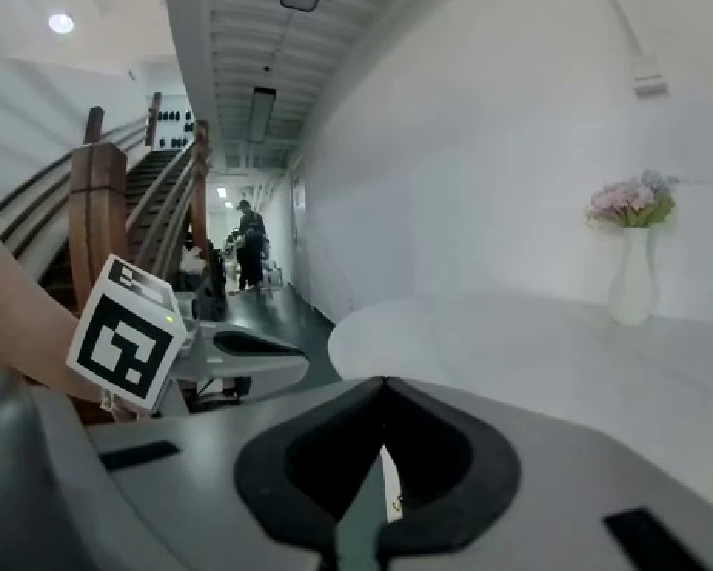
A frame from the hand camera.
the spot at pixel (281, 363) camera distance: 0.21 m
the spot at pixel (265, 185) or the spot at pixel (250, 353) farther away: the spot at pixel (265, 185)
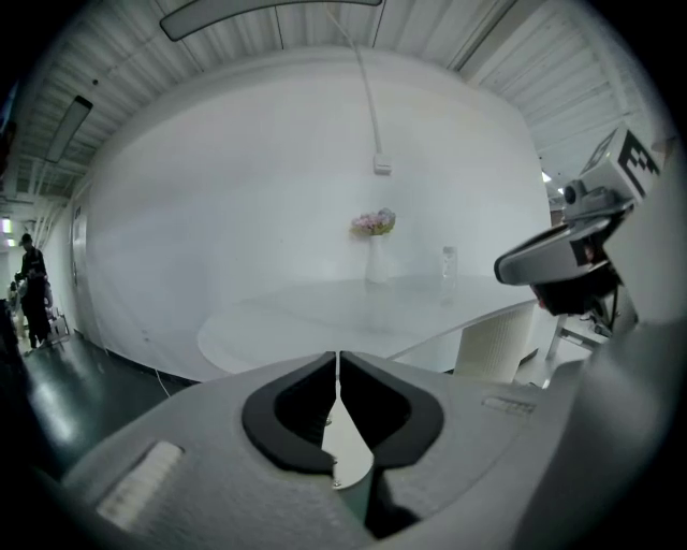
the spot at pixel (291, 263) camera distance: 0.77 m
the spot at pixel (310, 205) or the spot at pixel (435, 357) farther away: the spot at pixel (435, 357)
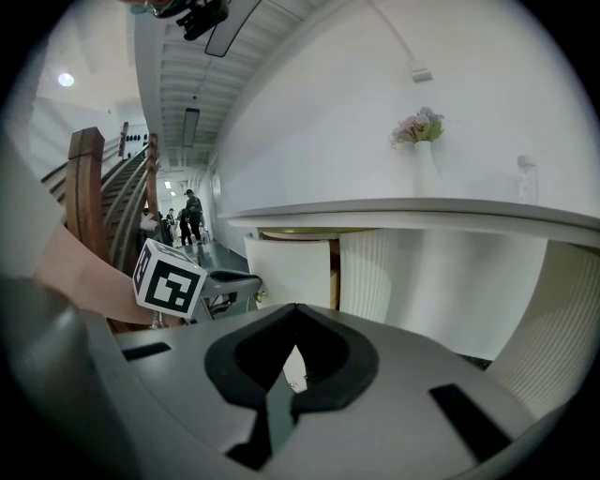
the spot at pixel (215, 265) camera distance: 2.02 m
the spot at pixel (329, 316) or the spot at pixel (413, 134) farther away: the spot at pixel (413, 134)
